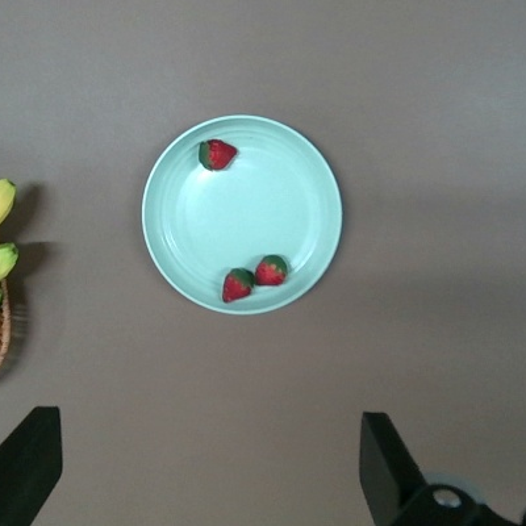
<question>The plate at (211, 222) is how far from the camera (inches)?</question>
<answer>The camera is 20.9 inches from the plate at (211, 222).</answer>
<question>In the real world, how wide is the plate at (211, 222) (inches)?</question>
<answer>Looks like 7.8 inches.</answer>
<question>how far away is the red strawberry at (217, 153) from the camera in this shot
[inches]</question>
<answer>19.4 inches or so.</answer>
